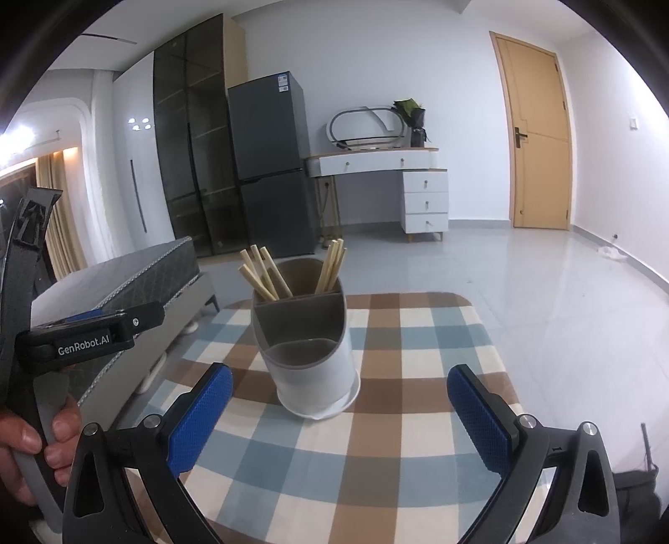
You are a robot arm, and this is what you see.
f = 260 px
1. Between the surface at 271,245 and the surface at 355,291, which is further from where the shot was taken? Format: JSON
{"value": "surface at 271,245"}
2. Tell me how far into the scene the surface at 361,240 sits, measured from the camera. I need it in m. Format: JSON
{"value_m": 2.07}
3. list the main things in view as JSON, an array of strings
["gripper jaws with blue pads", "hand-held gripper", "hand", "grey and white holder", "wooden sticks", "checked cloth", "bed with mattress", "wardrobe", "fridge", "dressing table", "mirror", "plant", "drawers", "door", "curtain"]
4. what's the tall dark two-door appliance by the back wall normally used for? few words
Keeping food cold
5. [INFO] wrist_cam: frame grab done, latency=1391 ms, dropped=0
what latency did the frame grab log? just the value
1391 ms
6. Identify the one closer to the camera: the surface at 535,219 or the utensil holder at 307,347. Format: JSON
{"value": "utensil holder at 307,347"}
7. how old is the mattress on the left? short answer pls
Can't tell from a photo
